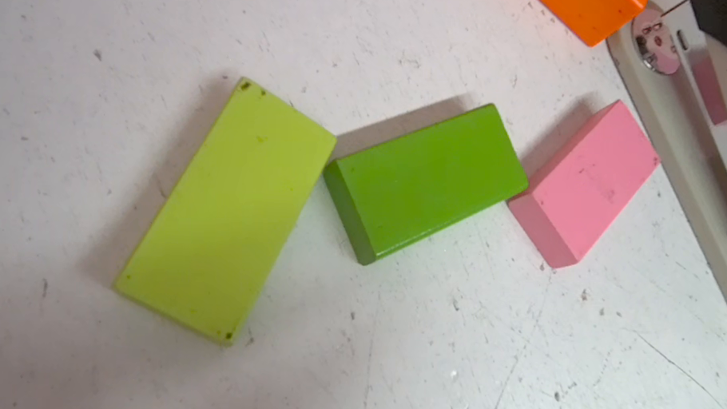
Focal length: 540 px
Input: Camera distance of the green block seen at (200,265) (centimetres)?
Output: Somewhere near 12.9 centimetres.
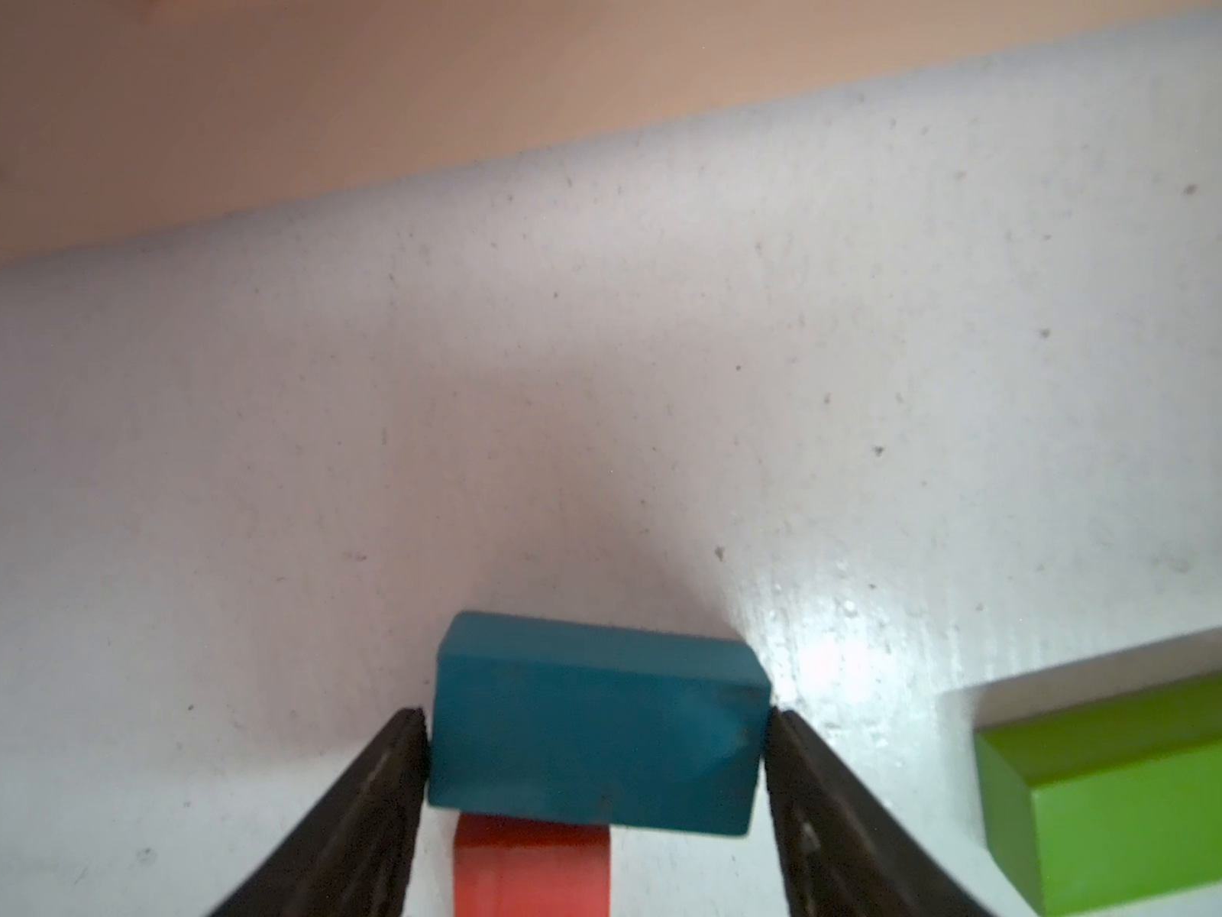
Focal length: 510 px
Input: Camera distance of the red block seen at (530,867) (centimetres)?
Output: Somewhere near 9.3 centimetres.
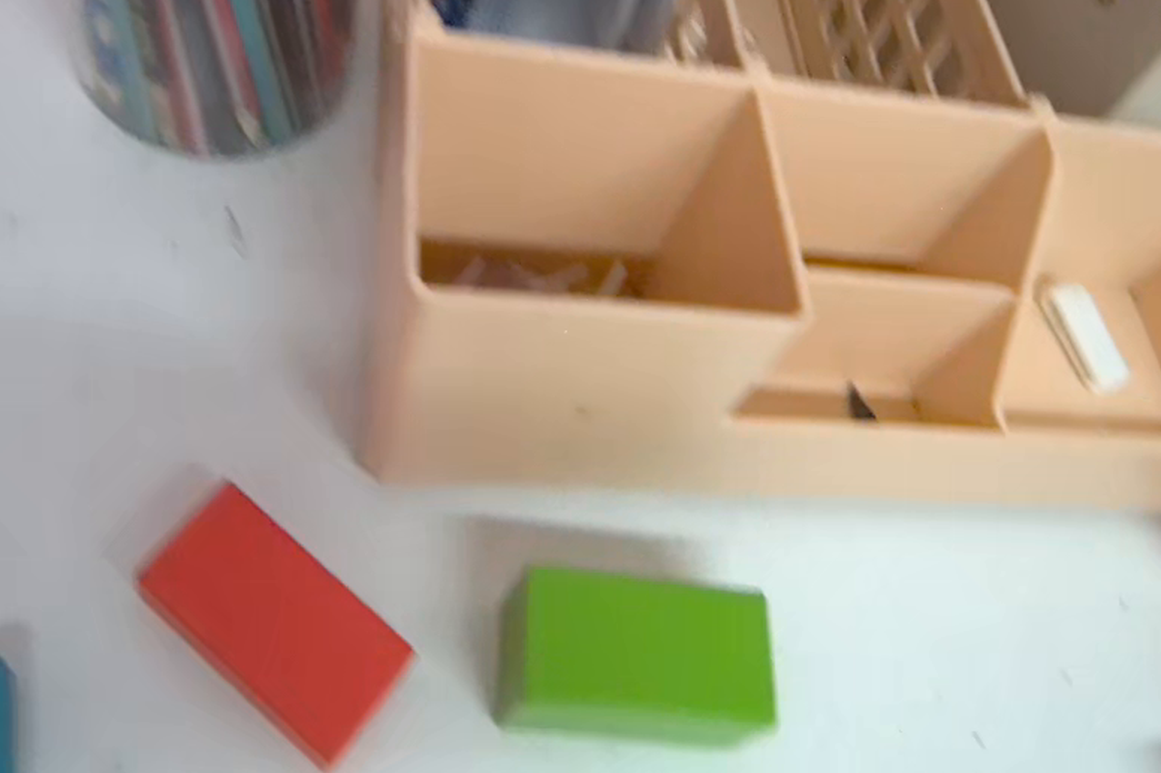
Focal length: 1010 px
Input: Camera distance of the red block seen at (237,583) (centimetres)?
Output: Somewhere near 22.9 centimetres.
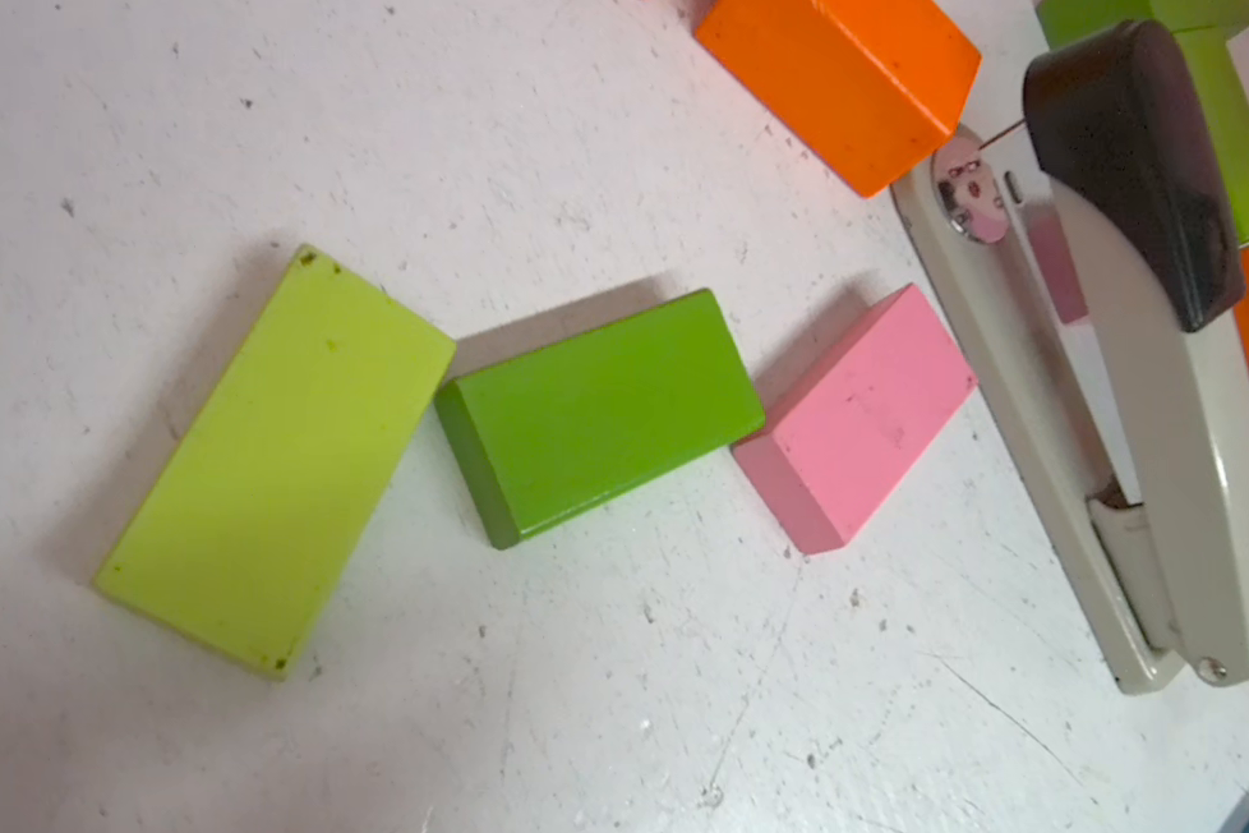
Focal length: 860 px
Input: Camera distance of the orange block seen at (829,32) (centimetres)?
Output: Somewhere near 18.9 centimetres.
